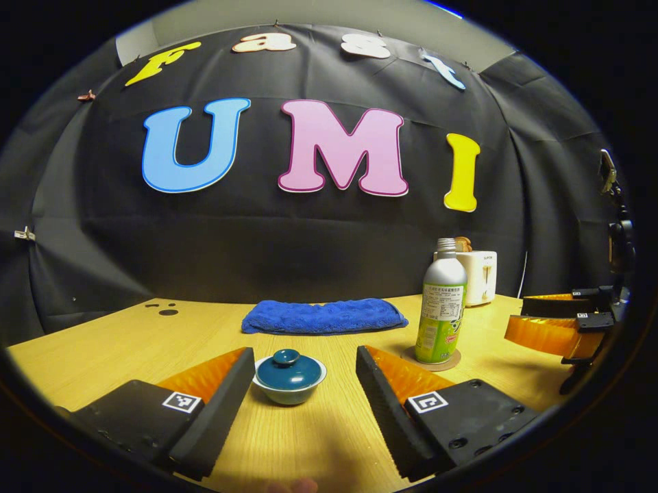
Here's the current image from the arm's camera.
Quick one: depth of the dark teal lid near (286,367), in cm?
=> Roughly 18.4 cm from the viewpoint.
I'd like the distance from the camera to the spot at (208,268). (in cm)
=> 55.5 cm.
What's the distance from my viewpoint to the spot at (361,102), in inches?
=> About 22.9 in from the camera.
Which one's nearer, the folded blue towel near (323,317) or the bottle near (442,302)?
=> The bottle sits closer.
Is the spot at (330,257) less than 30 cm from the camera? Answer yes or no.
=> No.
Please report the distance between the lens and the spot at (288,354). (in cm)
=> Around 19.7 cm.
